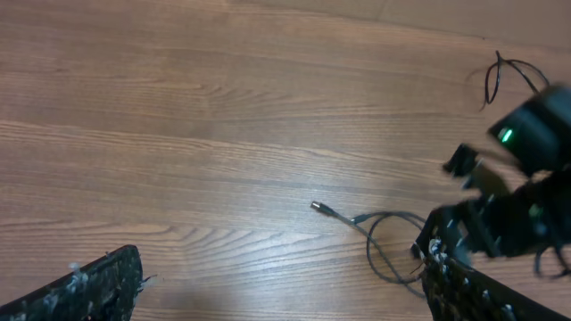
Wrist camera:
Query: How far is the surface at (270, 64) to the surface at (409, 69) (cm)? Just the number.
Result: 32.8
Query: How far is the surface at (496, 88) to the surface at (185, 130) (cm)? Just the number.
Result: 72.9
Query: How far is the surface at (384, 100) to the surface at (518, 95) (cm)? Just the number.
Result: 36.0
Query: Give me the range from the camera to the surface at (484, 178). (in cm) Just the number.
Result: 34.9
Query: Is the surface at (496, 88) less than 37 centimetres from the camera? Yes or no?
Result: no
Query: The surface at (185, 130) and the surface at (518, 95): which of them is farther from the lens?
Result: surface at (518, 95)
Query: What depth would a depth sensor at the camera report for the surface at (270, 64) (cm)? Just the number.
Result: 62.7
Query: What distance separates the surface at (409, 69) from the camera (cm)? Just the number.
Result: 68.2
